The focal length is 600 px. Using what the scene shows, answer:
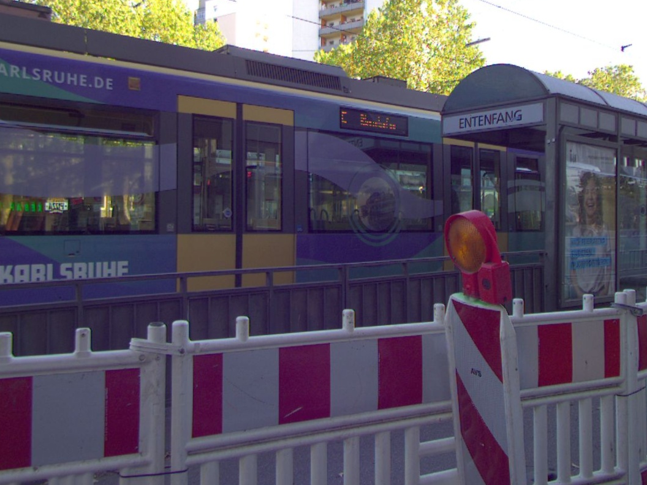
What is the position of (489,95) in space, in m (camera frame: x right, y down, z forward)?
(2.01, -1.72, 7.31)

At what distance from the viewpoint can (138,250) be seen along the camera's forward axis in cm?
614

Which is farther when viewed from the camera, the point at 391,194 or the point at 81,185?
the point at 391,194

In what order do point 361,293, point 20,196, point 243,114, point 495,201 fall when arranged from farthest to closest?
point 495,201
point 243,114
point 20,196
point 361,293

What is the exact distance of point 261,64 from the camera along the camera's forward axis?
7.29m

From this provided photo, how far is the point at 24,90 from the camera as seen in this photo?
5.39 metres

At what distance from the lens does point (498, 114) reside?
717 cm

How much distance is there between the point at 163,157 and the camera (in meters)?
6.42

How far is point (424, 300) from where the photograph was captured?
5.66 metres

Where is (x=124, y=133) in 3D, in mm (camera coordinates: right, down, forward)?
(-2038, -1068, 6047)

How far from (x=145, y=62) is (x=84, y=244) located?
6.36 ft

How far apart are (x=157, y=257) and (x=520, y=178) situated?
6451 mm

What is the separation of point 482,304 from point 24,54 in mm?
4979

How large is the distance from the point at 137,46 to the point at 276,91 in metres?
1.69

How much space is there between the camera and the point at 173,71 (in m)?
6.36

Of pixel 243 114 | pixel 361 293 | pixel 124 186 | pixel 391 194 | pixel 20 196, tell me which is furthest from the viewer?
pixel 391 194

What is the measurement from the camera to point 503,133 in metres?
8.91

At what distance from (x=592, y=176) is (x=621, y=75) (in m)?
68.6

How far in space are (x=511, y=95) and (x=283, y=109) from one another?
2.69 metres

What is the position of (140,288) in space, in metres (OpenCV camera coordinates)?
(-1.87, 0.45, 6.14)

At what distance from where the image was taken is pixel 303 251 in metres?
7.48

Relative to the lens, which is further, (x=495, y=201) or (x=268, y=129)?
(x=495, y=201)

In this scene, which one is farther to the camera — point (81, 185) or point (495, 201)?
point (495, 201)
